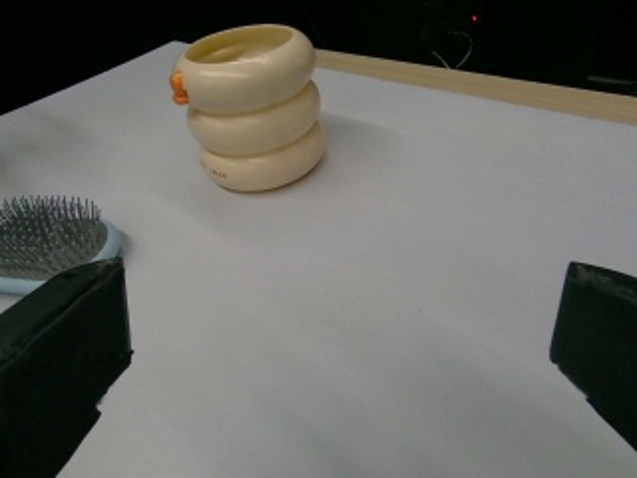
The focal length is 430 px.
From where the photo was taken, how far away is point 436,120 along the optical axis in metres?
0.385

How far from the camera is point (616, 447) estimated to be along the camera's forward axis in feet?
0.567

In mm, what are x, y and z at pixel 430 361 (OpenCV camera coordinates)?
(53, 59, 209)

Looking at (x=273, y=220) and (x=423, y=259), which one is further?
(x=273, y=220)

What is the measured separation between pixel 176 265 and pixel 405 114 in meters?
0.247

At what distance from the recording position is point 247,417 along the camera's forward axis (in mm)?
199

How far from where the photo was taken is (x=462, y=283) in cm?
24.4

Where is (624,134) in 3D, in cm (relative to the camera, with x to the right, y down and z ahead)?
(22.8, -7.8, 33.4)

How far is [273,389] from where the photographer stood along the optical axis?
0.208 m

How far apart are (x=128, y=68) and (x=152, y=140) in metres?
0.247

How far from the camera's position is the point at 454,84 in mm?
478

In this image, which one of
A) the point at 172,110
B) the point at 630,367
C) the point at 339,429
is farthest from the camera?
the point at 172,110

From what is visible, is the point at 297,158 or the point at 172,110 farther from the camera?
the point at 172,110

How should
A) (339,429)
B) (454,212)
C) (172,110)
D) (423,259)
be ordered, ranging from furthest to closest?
(172,110) > (454,212) > (423,259) > (339,429)

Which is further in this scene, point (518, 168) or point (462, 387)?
point (518, 168)

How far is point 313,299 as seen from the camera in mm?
247

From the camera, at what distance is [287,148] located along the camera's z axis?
31.3 centimetres

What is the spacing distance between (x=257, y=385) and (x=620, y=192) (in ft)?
0.841

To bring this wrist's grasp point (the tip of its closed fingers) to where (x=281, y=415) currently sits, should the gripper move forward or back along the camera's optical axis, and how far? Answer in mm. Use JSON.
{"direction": "forward", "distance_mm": 85}

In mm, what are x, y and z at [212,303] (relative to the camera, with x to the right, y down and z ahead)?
(-64, 39, 255)

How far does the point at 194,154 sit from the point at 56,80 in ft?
2.650

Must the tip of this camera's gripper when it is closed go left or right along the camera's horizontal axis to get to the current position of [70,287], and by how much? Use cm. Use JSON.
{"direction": "left", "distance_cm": 4.6}

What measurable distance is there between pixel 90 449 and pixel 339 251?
6.66 inches

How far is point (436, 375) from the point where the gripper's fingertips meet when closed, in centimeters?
11.9

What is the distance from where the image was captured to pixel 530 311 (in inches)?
8.84

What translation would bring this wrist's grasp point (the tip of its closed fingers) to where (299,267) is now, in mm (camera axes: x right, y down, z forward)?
(-15, 11, 155)

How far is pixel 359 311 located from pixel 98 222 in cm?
19.3
